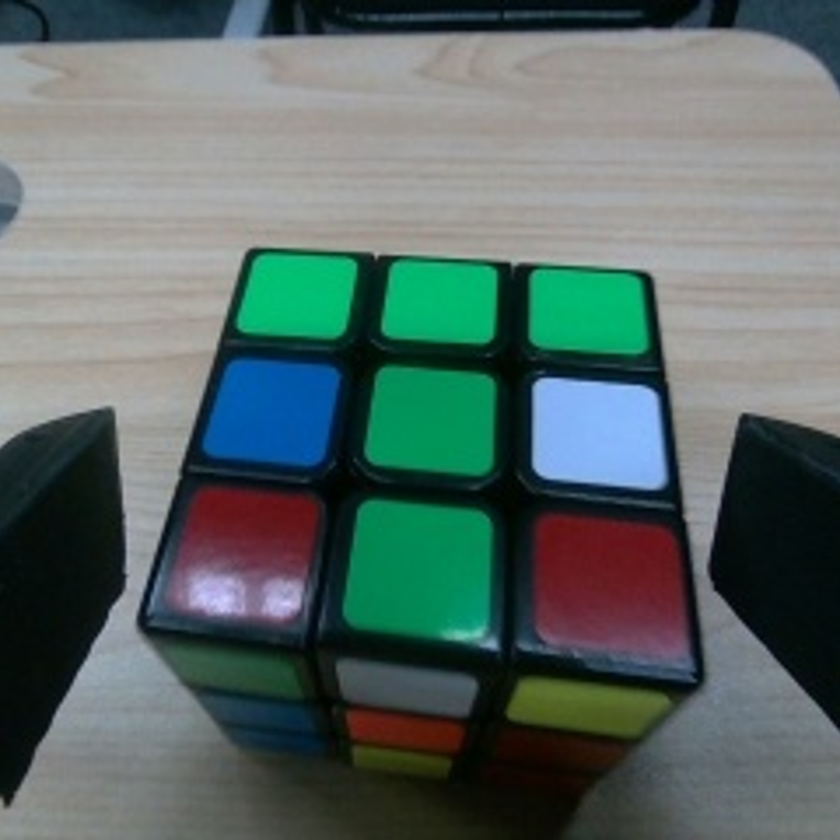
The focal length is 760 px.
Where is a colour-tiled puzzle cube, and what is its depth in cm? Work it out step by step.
Position in the image: (418, 603)
Endpoints: (174, 501), (683, 538)
Apparent size = √((683 - 174)² + (538 - 501)²) = 510 px
Physical size ≈ 5.4 cm
Distance = focal length · physical size / apparent size = 760 · 5.4 / 510 = 8.0 cm
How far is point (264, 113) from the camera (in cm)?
22.2
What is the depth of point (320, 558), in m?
0.080
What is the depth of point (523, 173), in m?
0.200
